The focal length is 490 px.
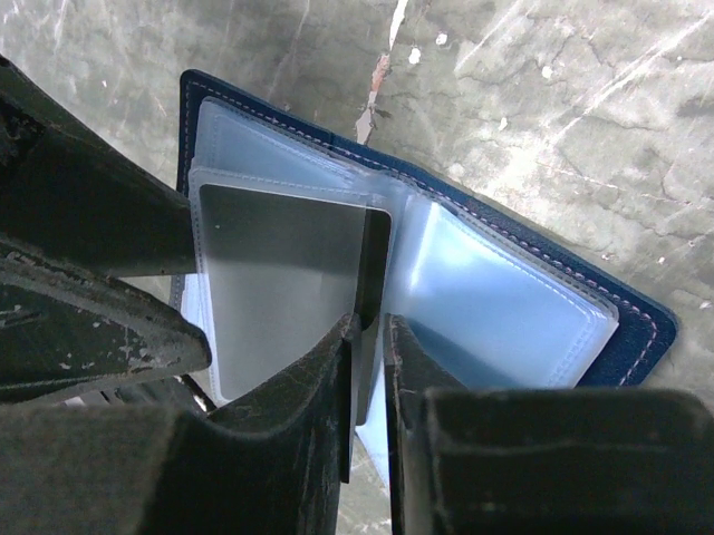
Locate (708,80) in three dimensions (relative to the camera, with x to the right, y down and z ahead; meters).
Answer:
(0.067, -0.036, 0.087)

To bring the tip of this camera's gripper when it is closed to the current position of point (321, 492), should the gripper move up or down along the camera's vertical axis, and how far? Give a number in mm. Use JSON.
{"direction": "down", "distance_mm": 19}

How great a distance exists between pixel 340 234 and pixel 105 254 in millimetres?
71

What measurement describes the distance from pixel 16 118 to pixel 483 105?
0.117m

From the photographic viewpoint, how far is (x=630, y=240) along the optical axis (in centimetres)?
10.3

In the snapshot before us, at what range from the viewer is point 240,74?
171 millimetres

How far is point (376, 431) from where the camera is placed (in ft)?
0.555

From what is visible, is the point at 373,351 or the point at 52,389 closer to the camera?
the point at 52,389

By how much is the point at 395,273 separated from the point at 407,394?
60 mm

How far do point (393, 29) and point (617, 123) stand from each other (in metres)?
0.063

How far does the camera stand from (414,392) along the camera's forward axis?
8.6 centimetres

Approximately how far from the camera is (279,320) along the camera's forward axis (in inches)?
6.11

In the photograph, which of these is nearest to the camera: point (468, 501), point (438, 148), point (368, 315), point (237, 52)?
point (468, 501)

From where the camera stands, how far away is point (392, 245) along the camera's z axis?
138 millimetres

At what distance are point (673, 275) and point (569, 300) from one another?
22mm

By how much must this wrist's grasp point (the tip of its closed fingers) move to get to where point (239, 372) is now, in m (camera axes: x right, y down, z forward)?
(-0.045, 0.018, 0.018)

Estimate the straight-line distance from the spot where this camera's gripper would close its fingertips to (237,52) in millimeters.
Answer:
105

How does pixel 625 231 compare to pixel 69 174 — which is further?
pixel 69 174

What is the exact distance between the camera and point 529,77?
10.8 centimetres

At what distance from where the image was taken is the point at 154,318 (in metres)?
0.109

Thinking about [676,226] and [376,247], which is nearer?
[676,226]

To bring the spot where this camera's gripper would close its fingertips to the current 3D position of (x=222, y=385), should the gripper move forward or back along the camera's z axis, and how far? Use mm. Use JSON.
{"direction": "forward", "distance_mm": 22}

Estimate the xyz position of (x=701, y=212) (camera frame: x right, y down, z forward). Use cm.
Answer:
(7.0, -1.1, 9.3)

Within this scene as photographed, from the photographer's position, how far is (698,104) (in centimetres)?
8.9

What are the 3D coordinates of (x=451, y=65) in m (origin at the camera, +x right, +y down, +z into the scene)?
(0.024, -0.051, 0.120)

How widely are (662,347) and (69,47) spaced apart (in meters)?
0.285

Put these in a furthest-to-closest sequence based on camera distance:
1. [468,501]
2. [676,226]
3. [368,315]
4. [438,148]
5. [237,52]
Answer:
[237,52] > [368,315] > [438,148] > [676,226] > [468,501]
